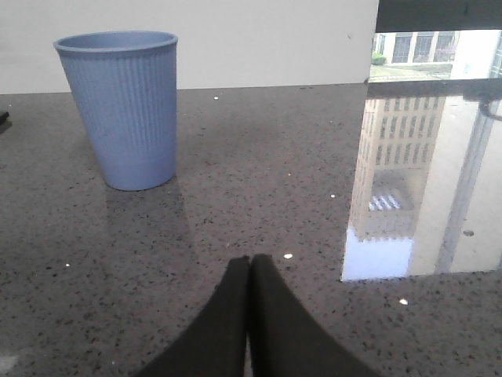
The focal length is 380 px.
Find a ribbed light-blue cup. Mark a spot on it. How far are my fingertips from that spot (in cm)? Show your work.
Where the fingertips would meet: at (256, 284), depth ≈ 11.7 cm
Ribbed light-blue cup: at (126, 107), depth ≈ 25.6 cm
Forward = object depth - fingertip depth = 25.6 - 11.7 = 13.9 cm
Right of the fingertips ≈ -8.5 cm
Down from the fingertips ≈ -8.0 cm
Total distance = sqrt(forward^2 + right^2 + down^2) = sqrt(13.9^2 + (-8.5)^2 + (-8.0)^2) = 18.2 cm
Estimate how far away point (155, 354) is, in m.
0.172
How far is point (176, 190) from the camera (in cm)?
29.8
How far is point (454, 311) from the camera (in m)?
0.193
